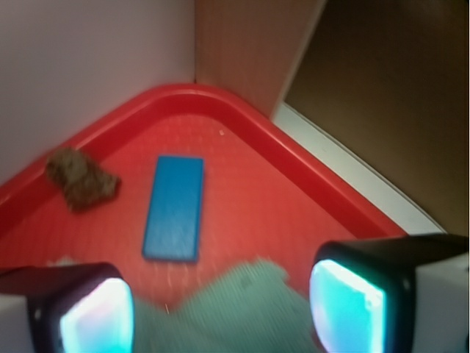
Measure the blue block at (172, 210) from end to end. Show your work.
Actual size ≈ 6.3 cm
Edge pixels: (169, 259), (177, 157)
Size in the image = √((177 − 169)² + (259 − 157)²) = 102 px
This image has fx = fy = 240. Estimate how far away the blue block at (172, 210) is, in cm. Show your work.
Distance from the camera = focal length × actual size / size in the image = 240 × 6.3 / 102 = 14.8 cm
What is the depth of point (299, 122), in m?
0.193
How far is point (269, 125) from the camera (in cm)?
16.6
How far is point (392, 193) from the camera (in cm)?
17.7
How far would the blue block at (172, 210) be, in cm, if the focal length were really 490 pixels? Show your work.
Distance from the camera = focal length × actual size / size in the image = 490 × 6.3 / 102 = 30.3 cm
